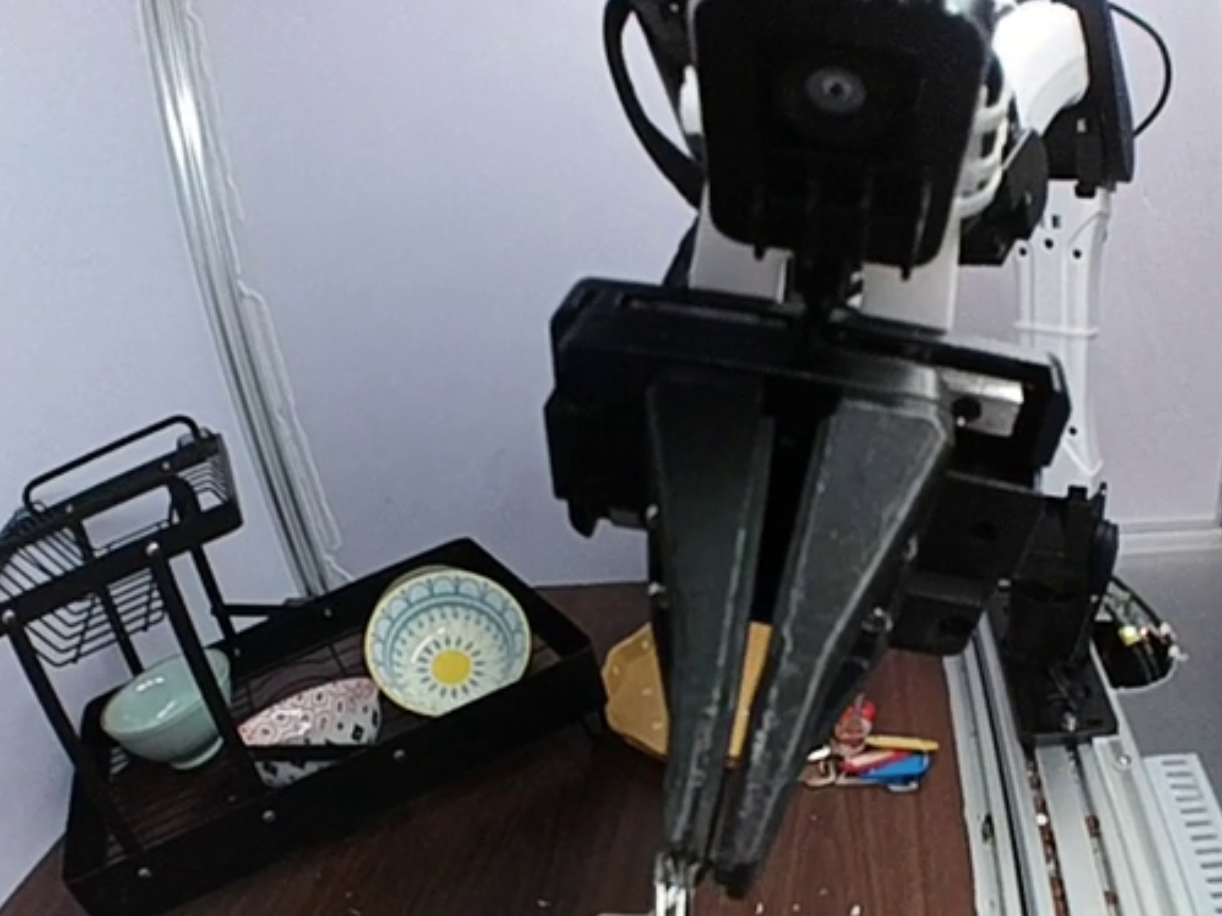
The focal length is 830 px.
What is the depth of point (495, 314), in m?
0.758
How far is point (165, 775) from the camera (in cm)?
59.0
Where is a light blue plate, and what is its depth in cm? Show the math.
Location: (446, 638)
Edges: (371, 669), (517, 606)
Apparent size = sqrt((517 - 371)^2 + (669 - 606)^2) = 159 px
Physical size: about 12.1 cm
Distance from the camera = focal length * physical size / apparent size = 830 * 12.1 / 159 = 63.2 cm
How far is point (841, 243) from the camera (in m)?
0.111
